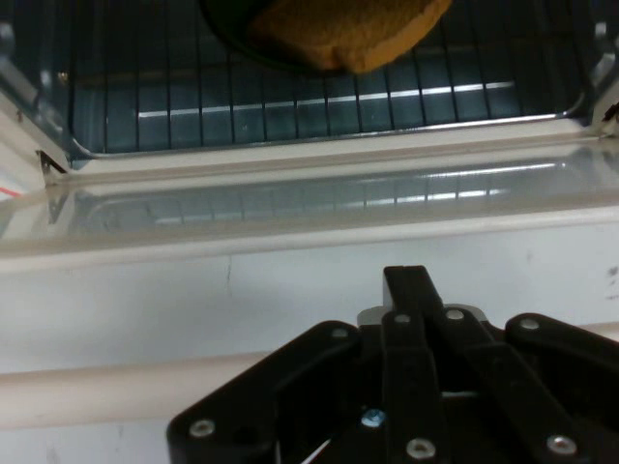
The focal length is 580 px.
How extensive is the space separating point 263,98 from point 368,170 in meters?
0.119

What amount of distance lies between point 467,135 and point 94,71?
0.304 m

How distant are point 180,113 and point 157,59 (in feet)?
0.181

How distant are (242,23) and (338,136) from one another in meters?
0.106

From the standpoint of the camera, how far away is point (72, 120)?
45.0 cm

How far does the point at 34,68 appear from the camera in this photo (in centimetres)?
39.4

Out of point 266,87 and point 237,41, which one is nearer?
point 237,41

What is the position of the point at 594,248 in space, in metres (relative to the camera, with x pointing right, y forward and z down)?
(0.218, 0.453, 0.014)

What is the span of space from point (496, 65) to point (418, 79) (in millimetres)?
65

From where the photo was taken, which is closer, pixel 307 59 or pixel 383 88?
pixel 307 59

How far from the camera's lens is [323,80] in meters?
0.491

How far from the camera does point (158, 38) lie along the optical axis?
0.507m

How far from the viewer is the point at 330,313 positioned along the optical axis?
0.447 metres

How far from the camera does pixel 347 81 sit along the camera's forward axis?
1.608 feet

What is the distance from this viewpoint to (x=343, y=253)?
18.20 inches

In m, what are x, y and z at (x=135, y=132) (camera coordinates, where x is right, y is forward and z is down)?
(-0.143, 0.481, -0.081)

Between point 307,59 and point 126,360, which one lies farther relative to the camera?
point 126,360

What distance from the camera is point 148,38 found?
1.663 feet

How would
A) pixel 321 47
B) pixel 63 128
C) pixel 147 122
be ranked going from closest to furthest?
pixel 321 47 < pixel 63 128 < pixel 147 122

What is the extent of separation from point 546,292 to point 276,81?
27.4cm

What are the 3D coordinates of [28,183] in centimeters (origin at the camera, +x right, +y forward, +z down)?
(-20.3, 42.5, -3.5)

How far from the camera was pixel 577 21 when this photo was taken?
1.433 feet

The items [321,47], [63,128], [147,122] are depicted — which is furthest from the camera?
[147,122]
